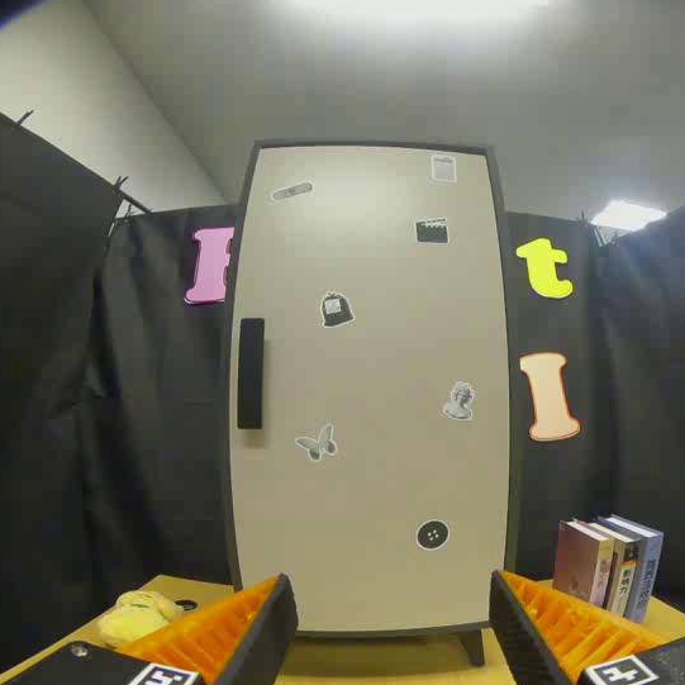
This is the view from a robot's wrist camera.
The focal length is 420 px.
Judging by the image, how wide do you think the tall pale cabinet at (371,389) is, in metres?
Maybe 0.331 m.
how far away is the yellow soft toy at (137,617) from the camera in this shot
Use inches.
I'd estimate 19.7 in.
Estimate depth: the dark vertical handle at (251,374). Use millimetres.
Estimated at 454 mm.
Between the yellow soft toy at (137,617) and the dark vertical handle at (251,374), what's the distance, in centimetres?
51.9 cm
